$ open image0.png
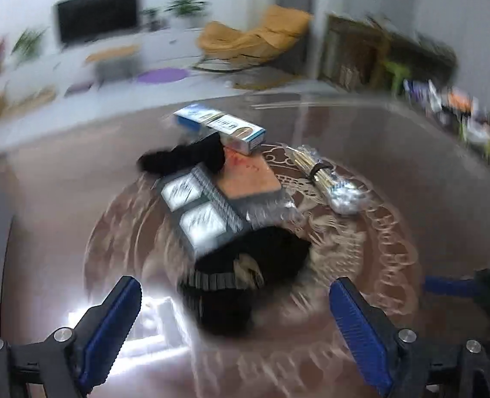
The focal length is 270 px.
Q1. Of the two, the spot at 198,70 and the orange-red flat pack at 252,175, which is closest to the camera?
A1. The orange-red flat pack at 252,175

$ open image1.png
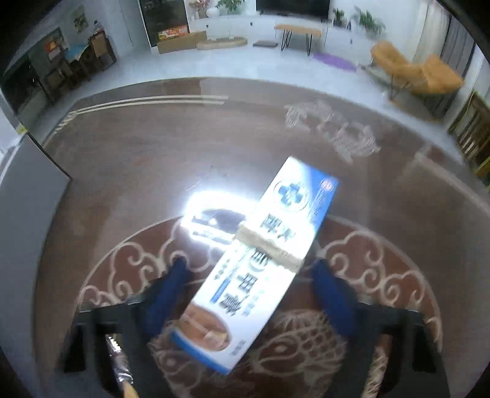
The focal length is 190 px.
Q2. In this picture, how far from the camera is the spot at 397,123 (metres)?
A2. 0.2 m

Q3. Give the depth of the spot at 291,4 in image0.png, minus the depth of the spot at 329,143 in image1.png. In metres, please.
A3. 2.0 m

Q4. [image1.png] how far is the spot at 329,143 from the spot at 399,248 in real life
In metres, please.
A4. 0.1 m

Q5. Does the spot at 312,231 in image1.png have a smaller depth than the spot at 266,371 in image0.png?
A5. Yes

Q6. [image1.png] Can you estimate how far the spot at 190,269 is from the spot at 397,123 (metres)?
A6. 0.3 m

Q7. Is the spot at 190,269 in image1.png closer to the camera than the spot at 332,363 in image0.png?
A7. Yes

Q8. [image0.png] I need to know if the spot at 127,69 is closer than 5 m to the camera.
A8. Yes

